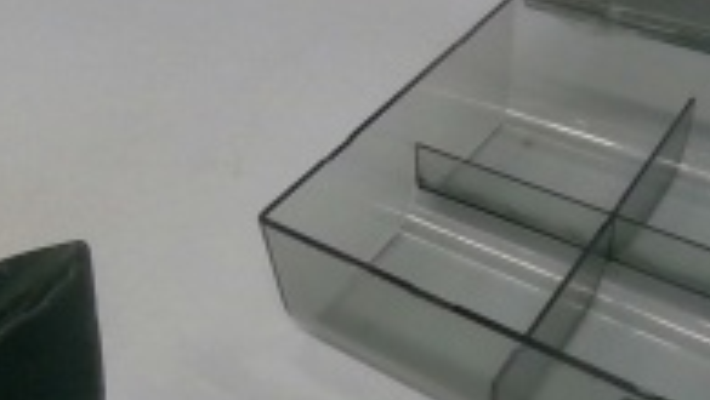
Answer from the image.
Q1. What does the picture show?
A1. It shows a clear plastic tray with dividers on a pale surface, with a dark object at the lower left edge.

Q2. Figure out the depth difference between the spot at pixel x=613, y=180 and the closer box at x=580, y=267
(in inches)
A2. 2.3

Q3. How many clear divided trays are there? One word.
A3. One

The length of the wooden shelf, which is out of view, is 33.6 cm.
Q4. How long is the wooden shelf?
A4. The wooden shelf is 33.6 cm long.

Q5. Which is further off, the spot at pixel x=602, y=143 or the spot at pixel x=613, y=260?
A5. spot at pixel x=602, y=143

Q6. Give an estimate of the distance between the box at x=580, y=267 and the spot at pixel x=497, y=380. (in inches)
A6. 1.6

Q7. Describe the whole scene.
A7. A transparent, grey-tinted tray with crossing dividers sits on a plain pale surface, running off the right side of the view. A dark object, likely part of the gripper, shows at the lower left. The tray compartments in view look empty.

